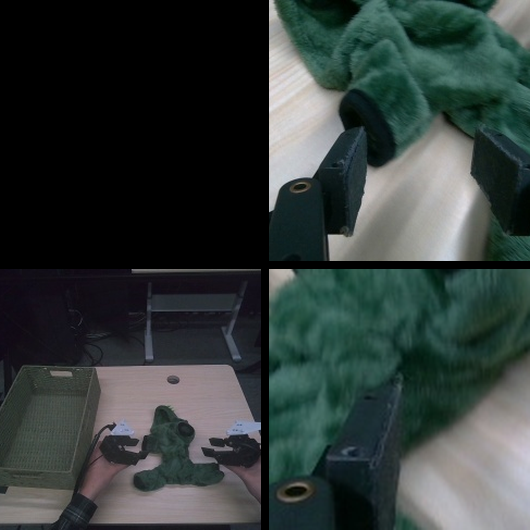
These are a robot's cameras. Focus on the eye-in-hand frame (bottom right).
Give me the difference in range between the green garment at (x=353, y=337) and the surface at (x=368, y=410), the first being farther.
(1) 4.7 centimetres (2) 8.1 centimetres
-> 2
Need depth of the surface at (x=384, y=396) from the camera.
(1) 3.9 centimetres (2) 6.1 centimetres (3) 2.5 centimetres (4) 9.6 centimetres
-> 4
Depth-wise, the surface at (x=445, y=473) or the surface at (x=361, y=400): which comes first?
(1) the surface at (x=445, y=473) (2) the surface at (x=361, y=400)
-> 2
Is the gap between the camera and the surface at (x=439, y=305) smaller than 9 centimetres?
(1) Yes (2) No
-> 2
